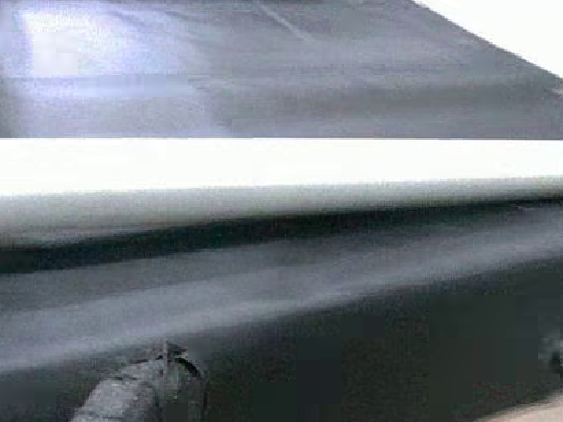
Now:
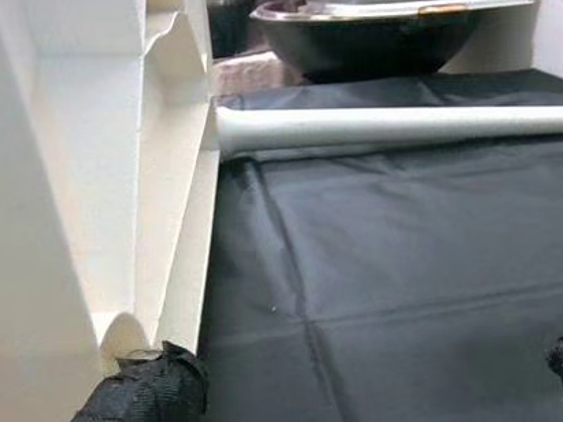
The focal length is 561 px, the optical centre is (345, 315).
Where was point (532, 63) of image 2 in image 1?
out of view
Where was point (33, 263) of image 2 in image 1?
out of view
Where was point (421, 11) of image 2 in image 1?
out of view
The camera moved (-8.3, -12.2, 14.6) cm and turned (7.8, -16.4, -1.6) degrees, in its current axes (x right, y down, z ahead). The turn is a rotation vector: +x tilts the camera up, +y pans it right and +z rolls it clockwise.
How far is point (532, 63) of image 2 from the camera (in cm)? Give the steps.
In image 1: out of view, so can't triangulate
Estimated depth ≈ 94.9 cm
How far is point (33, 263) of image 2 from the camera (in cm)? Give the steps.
In image 1: out of view, so can't triangulate
Estimated depth ≈ 10.0 cm
